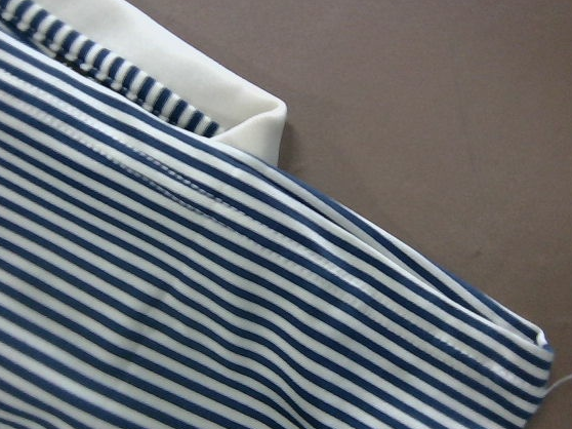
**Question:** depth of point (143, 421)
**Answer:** Looks like 157 mm.

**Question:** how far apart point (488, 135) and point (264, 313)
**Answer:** approx 106 mm

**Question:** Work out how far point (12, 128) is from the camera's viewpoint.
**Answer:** Somewhere near 156 mm.

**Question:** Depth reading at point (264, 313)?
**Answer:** About 161 mm.

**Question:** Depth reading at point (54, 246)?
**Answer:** 160 mm.

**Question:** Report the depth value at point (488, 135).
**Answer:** Depth: 179 mm.

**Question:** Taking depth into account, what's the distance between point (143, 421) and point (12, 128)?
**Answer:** 106 mm

